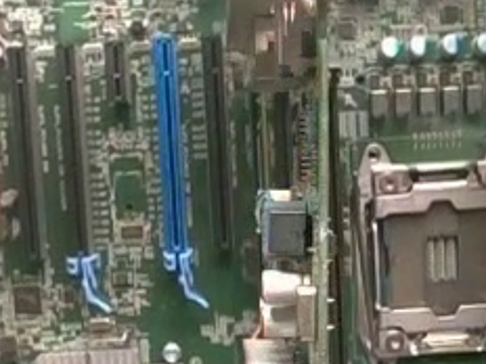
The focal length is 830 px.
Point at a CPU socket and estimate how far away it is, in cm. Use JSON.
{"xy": [440, 279], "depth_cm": 36.3}
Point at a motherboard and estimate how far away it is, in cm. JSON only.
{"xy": [151, 210], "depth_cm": 35.9}
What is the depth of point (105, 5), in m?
0.351
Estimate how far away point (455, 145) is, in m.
0.360
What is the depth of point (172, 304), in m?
0.363
